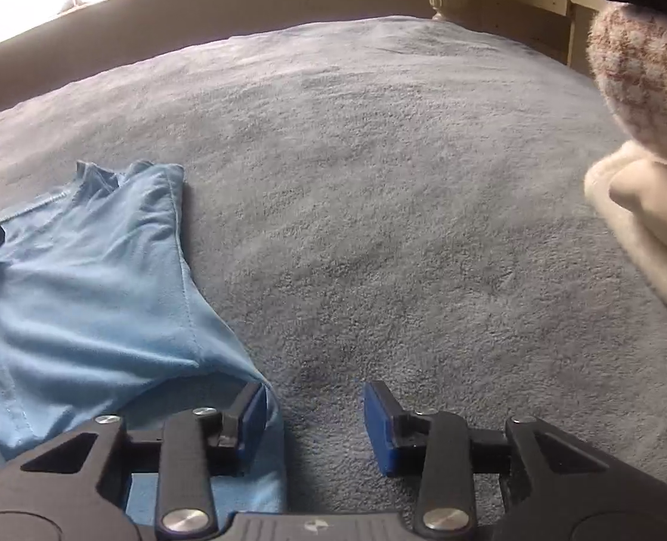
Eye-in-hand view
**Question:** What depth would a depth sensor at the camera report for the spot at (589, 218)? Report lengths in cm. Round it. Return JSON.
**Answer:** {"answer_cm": 25}

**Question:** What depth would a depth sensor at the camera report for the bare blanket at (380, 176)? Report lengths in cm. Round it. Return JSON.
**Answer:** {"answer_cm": 30}

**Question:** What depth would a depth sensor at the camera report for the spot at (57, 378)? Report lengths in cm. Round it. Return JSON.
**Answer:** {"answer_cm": 18}

